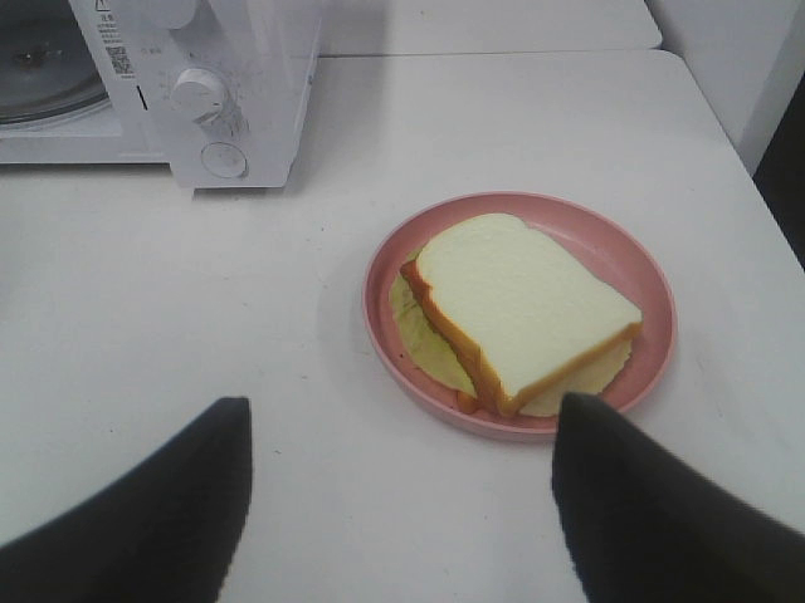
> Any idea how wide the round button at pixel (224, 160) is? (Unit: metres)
I'd estimate 0.036 m.
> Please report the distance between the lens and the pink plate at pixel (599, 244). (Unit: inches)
Estimated at 18.7 in.
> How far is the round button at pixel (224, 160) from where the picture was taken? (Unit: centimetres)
51.1 cm.
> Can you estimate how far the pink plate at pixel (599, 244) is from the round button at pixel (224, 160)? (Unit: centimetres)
I get 30.3 cm.
